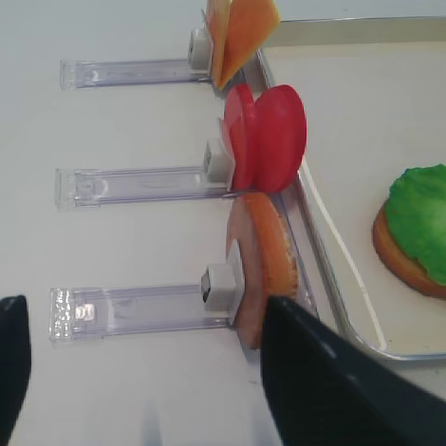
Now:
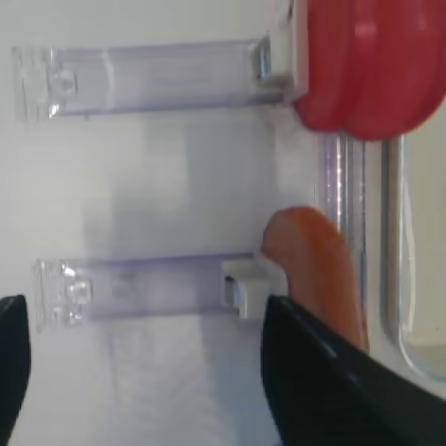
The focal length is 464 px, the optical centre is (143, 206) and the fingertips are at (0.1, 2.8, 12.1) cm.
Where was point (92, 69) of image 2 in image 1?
[104, 181]
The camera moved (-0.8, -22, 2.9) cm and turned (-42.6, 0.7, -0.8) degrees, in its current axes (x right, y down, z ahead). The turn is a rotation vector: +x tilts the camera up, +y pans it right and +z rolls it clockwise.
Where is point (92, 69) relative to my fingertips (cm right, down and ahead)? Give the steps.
Same point in image 1: (104, 181)
Lens distortion: small
With the camera's turn undone = (104, 181) rotated by (42.6, -0.7, 0.8) degrees = (84, -271)
Shift in y = -271 − 69 = -340 px
Pixels from centre = -271 − 206 = -477 px
Depth = (focal length × move down − pixels from centre × move ahead) / shift = (464 × (-22) − (-477) × 2.9) / (-340) = (-10208 − (-1383.3)) / (-340) = -8824.7 / (-340) = 26.0 cm
Right of the camera = (x − centre x) × depth / focal length = (92 − 143) × 26.0 / 464 = -2.9 cm
Down from the camera = (y − centre y) × depth / focal length = (69 − 206) × 26.0 / 464 = -7.7 cm
Offset = (right, down, depth) − fingertips = (-2.9, -7.7, 26.0) − (0.1, 2.8, 12.1) = (-3.0, -10.5, 13.9) cm
Between the fingers? no
